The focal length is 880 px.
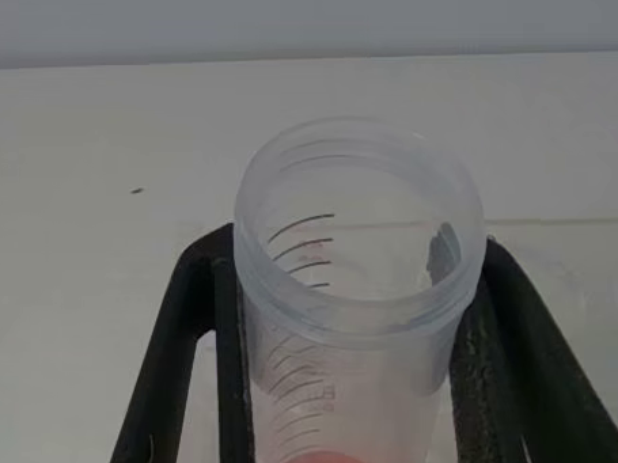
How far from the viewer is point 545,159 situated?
32.4cm

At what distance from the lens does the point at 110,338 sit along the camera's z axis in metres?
0.259

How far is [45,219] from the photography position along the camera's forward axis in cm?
29.5

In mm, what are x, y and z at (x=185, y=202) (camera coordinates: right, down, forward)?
(-43, -9, 303)

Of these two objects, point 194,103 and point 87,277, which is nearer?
point 87,277

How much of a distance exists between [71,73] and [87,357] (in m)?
0.149

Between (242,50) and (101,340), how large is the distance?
6.03 inches

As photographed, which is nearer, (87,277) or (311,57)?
(87,277)

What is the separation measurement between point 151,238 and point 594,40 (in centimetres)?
20.9

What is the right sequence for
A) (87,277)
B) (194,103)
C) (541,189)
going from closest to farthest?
(87,277) < (541,189) < (194,103)

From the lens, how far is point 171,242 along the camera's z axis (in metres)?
0.289

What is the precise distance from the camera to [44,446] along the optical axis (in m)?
0.231

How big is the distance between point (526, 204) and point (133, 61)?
16.9 centimetres

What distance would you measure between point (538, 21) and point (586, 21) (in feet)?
0.065

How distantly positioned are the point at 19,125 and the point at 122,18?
60mm

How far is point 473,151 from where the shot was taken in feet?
1.073

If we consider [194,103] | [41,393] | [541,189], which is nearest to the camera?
[41,393]

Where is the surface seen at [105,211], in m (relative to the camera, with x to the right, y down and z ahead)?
(-0.070, -0.007, 0.299)

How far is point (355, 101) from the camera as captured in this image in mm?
348

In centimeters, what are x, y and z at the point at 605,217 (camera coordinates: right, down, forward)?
(10.0, -0.4, 30.2)

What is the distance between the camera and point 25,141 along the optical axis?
325mm

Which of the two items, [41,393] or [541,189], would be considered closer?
[41,393]

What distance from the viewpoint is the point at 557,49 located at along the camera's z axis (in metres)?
0.377
